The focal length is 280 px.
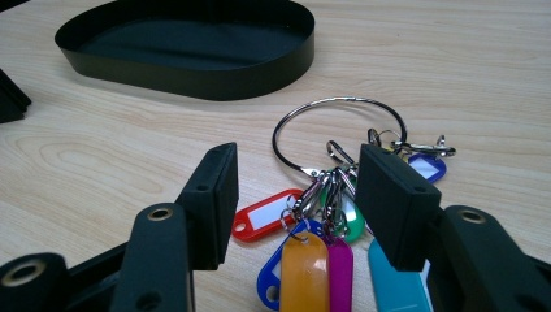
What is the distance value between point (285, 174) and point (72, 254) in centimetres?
13.1

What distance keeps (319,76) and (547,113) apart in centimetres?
17.0

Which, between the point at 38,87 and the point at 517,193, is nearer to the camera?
the point at 517,193

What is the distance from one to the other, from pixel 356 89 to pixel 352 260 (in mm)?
155

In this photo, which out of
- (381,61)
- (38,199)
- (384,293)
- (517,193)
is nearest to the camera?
(384,293)

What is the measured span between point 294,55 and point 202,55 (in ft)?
0.394

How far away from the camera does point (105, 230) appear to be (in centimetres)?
16.6

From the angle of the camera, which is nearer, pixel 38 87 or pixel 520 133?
pixel 520 133

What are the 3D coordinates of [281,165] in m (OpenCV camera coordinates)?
(0.004, 0.007, 0.189)

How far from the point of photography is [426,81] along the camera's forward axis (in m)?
0.239

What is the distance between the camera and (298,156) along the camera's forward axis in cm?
19.3

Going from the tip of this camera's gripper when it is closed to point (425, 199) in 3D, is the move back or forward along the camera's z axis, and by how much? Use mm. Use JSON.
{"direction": "back", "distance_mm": 42}

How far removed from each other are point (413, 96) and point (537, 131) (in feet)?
0.267

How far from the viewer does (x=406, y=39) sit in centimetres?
29.2

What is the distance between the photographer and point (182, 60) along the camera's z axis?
1.000 ft

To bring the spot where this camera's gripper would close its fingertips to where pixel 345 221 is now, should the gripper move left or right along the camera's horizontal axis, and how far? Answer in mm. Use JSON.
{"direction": "right", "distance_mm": 28}

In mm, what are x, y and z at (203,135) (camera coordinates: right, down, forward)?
(-55, -15, 216)

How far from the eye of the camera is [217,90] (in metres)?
0.236

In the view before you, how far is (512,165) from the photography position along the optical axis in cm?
17.2

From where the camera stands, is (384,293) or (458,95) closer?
(384,293)

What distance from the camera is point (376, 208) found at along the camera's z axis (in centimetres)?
8.7

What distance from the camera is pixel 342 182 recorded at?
0.515ft

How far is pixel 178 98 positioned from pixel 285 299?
0.197 m

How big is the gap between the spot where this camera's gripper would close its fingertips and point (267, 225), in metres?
0.053

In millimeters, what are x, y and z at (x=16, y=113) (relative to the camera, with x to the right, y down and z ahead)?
(-232, -38, 252)

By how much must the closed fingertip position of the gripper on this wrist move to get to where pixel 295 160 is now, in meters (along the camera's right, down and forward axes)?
(0.005, -0.003, 0.079)

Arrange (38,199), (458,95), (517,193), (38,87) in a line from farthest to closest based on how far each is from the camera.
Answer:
1. (38,87)
2. (458,95)
3. (38,199)
4. (517,193)
